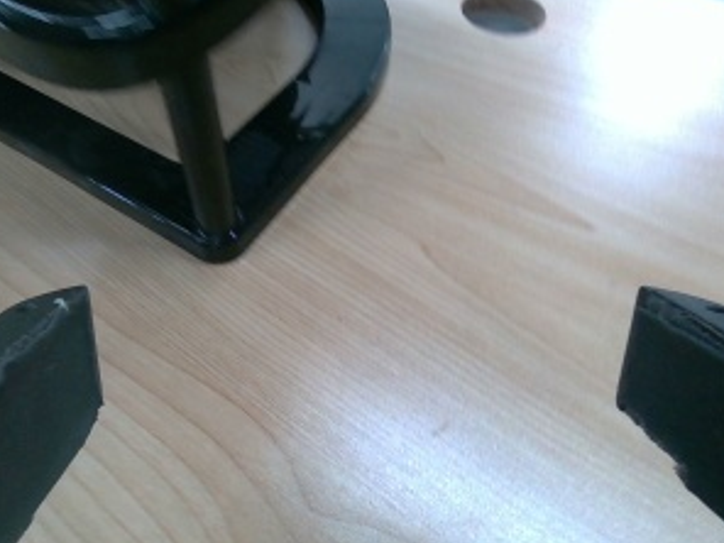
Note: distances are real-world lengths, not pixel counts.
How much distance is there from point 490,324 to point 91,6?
0.167 meters

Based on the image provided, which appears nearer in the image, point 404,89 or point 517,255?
point 517,255

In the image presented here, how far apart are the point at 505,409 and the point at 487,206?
0.091m

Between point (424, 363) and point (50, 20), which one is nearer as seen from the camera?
point (50, 20)

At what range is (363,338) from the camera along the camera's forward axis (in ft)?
0.659

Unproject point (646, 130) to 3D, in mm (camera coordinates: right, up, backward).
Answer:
(138, 69, -273)

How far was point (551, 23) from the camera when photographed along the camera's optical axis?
1.045 feet

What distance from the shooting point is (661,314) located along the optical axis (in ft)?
0.278

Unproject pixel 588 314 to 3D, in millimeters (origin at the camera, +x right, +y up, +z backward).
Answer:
(87, -17, -214)

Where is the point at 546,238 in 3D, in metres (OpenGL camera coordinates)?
(0.077, 0.014, -0.233)

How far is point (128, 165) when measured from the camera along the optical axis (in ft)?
0.728

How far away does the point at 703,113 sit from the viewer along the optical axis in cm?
28.2

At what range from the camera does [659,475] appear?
183mm

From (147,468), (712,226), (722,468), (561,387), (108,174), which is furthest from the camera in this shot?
(712,226)

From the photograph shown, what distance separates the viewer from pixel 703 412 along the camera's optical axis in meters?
0.079

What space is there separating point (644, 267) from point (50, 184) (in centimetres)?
26.0

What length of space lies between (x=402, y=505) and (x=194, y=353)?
3.51 inches

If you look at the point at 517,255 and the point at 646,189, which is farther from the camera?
the point at 646,189

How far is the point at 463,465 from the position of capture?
17.9cm

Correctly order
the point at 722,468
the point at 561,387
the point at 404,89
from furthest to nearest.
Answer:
the point at 404,89
the point at 561,387
the point at 722,468

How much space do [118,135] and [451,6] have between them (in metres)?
0.211

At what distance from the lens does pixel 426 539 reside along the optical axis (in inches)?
6.54

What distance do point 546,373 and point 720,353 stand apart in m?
0.128
